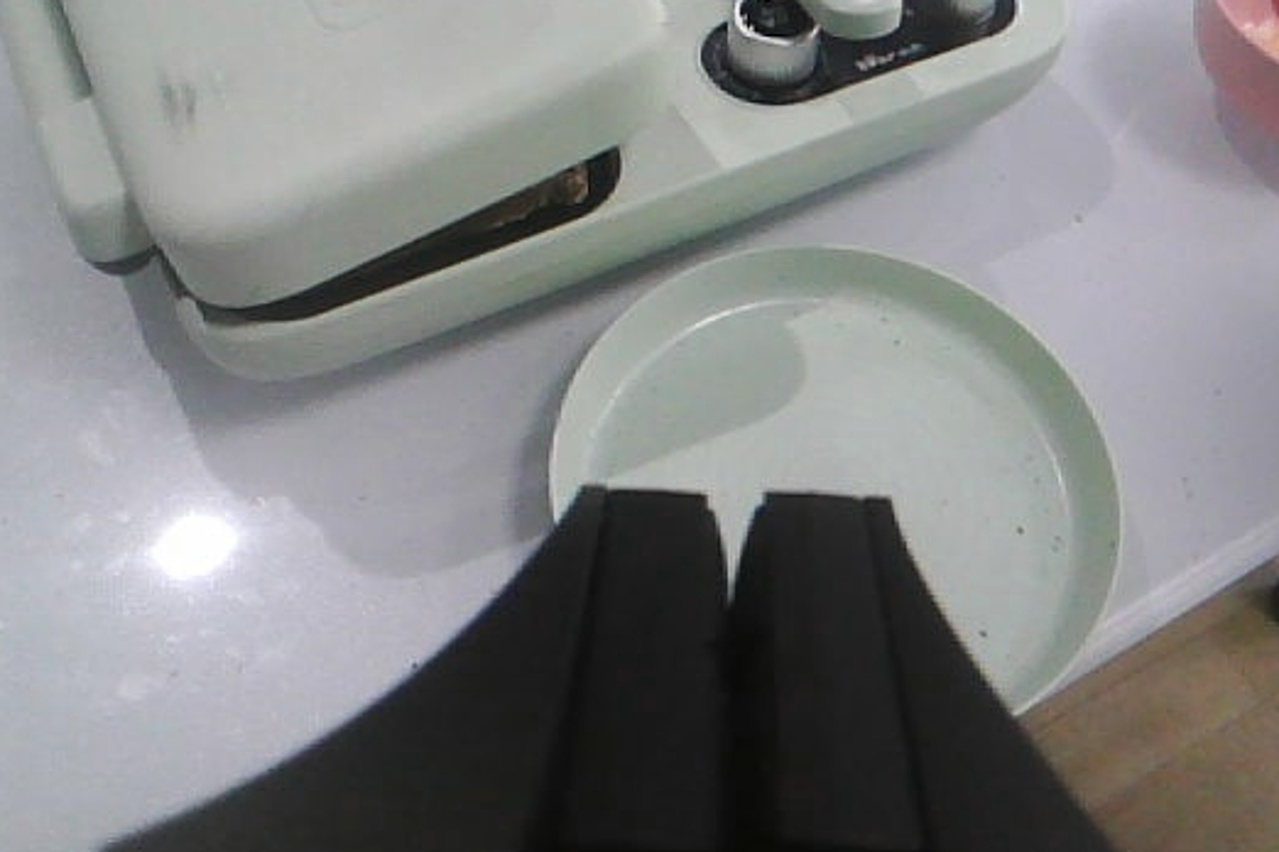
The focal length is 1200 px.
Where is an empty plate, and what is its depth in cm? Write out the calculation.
Location: (1054, 407)
Endpoints: (602, 335), (1118, 549)
Apparent size = sqrt((1118 - 602)^2 + (549 - 335)^2) = 559 px
True size: about 18.4 cm
Depth = focal length * true size / apparent size = 1200 * 18.4 / 559 = 39.5 cm
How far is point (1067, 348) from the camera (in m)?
0.455
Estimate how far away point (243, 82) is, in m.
0.359
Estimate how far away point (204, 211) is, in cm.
33.5
